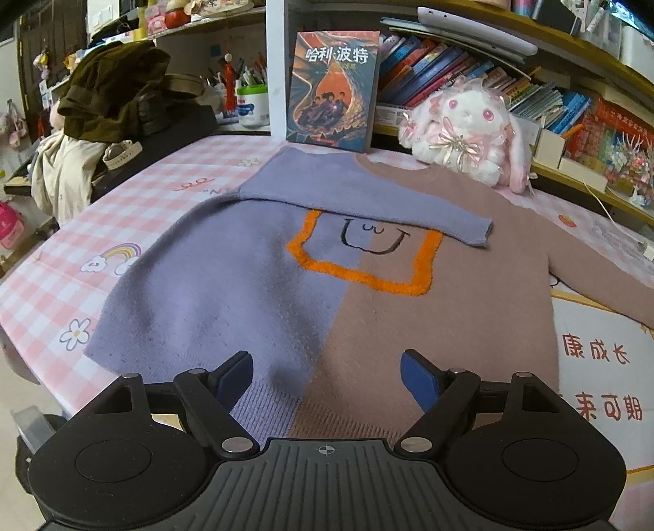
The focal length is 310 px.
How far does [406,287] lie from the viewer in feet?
0.805

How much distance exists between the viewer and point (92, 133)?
43.6cm

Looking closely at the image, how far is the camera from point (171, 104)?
569 millimetres

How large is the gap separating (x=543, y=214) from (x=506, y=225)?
0.460ft

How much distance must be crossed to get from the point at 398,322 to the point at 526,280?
0.149m

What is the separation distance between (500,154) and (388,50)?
1.013 ft

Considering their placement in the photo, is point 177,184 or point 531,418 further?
point 177,184

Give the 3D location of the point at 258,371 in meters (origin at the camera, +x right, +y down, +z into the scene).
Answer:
(-0.043, 0.055, 0.180)

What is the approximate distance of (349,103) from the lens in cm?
46.5

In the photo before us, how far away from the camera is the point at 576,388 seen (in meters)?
0.173

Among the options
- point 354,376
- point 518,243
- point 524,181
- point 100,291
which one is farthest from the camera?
point 524,181

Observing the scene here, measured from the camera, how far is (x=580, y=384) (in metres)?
0.175

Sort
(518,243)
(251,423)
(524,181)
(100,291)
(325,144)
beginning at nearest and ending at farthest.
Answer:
(251,423) < (100,291) < (518,243) < (524,181) < (325,144)

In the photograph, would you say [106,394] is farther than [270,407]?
No

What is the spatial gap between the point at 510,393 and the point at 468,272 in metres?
0.204

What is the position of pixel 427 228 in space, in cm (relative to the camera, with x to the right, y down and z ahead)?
(10.5, -5.7, 30.7)

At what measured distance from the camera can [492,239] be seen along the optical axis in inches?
11.87

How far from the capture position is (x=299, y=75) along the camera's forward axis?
18.69 inches

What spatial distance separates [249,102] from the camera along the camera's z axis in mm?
601

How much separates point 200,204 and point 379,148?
361 mm

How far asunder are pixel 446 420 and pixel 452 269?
218 millimetres

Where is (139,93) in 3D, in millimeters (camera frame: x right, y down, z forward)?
(-392, -392, 456)
